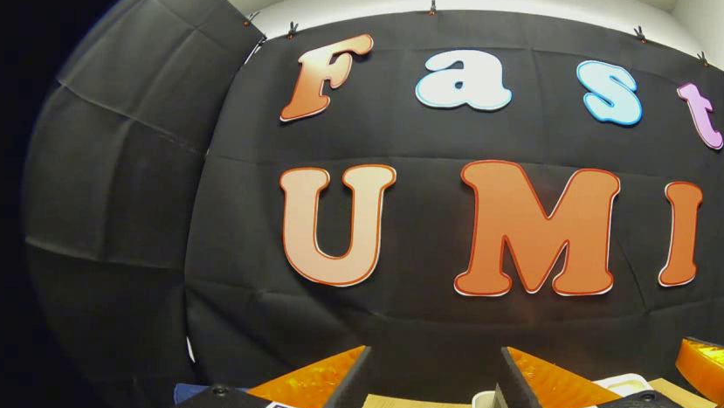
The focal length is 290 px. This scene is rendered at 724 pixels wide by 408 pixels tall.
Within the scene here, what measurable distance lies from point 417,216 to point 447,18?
67.3cm

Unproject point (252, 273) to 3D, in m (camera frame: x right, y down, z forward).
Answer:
(-0.308, 0.201, 0.705)

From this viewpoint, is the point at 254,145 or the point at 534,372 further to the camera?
the point at 254,145

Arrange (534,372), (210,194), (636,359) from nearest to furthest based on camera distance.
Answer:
(534,372), (636,359), (210,194)

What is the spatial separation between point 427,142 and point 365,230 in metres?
0.26

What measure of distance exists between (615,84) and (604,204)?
385mm

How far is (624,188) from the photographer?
40.5cm

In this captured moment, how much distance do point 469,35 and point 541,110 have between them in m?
0.33

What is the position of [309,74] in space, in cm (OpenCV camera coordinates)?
(-17.4, -41.5, 72.2)

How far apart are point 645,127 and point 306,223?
2.893 ft

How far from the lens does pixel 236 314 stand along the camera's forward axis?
2.325 ft

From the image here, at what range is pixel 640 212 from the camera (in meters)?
0.38

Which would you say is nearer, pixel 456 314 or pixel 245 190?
pixel 456 314

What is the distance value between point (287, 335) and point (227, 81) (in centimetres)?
91.7

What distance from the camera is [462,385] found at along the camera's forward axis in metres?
0.53

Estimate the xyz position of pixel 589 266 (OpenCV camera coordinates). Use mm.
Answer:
(474, 148, 432)

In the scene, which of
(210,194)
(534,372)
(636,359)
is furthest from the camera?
(210,194)

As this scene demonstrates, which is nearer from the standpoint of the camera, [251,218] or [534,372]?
[534,372]

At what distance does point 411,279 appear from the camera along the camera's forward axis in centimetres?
57.6

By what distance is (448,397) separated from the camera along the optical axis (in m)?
0.54

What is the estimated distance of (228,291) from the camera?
71.0 centimetres

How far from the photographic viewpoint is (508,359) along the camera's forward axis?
10.6cm

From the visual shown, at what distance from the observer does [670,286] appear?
0.30m
